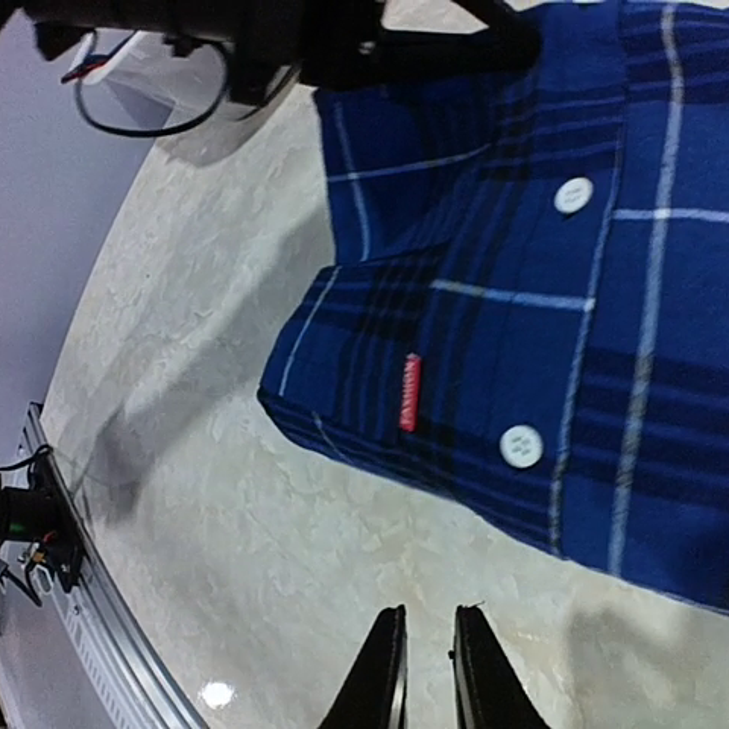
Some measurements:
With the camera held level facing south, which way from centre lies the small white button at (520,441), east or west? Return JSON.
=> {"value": "west"}
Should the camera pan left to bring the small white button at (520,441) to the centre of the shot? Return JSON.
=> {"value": "no"}
